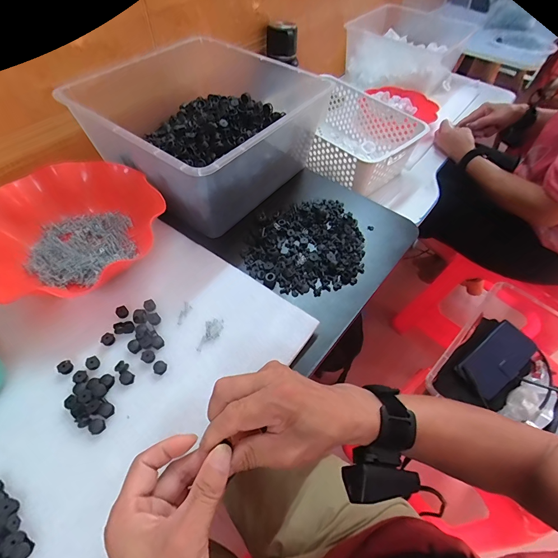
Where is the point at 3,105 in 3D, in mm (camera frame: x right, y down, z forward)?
(-375, -236, 441)

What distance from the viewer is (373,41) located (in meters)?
0.907

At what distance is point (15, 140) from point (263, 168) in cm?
36.0

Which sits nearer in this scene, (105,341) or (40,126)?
(105,341)

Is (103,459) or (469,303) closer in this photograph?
(103,459)

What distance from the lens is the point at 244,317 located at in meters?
0.399

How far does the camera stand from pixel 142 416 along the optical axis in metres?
0.336

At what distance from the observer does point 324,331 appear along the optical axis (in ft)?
1.339

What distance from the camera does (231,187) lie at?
0.435 m

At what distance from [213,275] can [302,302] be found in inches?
4.81

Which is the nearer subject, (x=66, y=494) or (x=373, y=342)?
(x=66, y=494)

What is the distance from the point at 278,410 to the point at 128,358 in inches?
7.93

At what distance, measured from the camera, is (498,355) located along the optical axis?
2.140ft

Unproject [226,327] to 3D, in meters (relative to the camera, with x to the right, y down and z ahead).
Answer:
(-0.062, 0.057, 0.391)

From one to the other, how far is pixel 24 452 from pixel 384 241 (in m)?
0.490

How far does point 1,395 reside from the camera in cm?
33.8

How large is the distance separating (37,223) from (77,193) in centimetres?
6.7

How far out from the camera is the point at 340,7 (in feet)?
4.202

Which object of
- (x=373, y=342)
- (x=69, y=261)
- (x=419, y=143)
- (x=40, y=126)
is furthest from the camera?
(x=373, y=342)

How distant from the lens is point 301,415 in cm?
25.8

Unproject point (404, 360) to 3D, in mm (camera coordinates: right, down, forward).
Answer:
(466, 302, 1228)

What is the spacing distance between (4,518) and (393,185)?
2.562ft

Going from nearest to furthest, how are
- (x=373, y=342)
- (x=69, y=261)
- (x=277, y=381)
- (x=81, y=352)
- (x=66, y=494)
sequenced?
1. (x=277, y=381)
2. (x=66, y=494)
3. (x=81, y=352)
4. (x=69, y=261)
5. (x=373, y=342)
